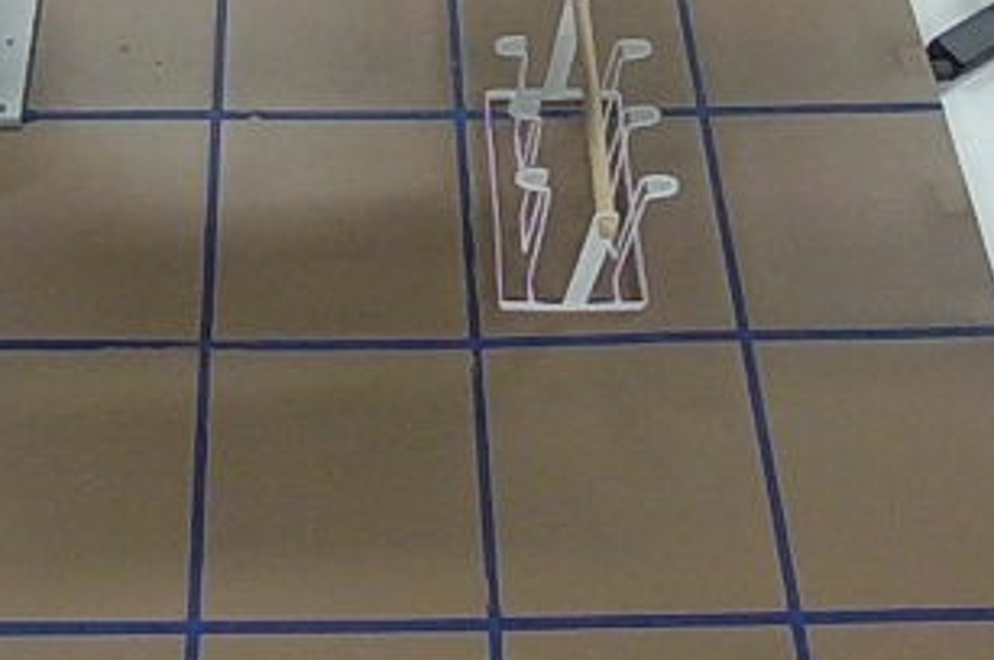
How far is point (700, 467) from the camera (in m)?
1.01
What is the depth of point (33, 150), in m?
1.17
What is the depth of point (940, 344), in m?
1.06
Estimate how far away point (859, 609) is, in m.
0.95
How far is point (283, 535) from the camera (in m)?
0.98
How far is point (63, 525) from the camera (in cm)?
98.6
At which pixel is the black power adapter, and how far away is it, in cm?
(953, 53), 128.7 cm
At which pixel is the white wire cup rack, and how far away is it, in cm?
(587, 182), 93.7 cm
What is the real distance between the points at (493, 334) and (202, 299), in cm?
26.5
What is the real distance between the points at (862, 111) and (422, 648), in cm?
67.2
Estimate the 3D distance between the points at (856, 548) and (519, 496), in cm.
27.3
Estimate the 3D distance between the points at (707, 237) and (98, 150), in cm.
58.6
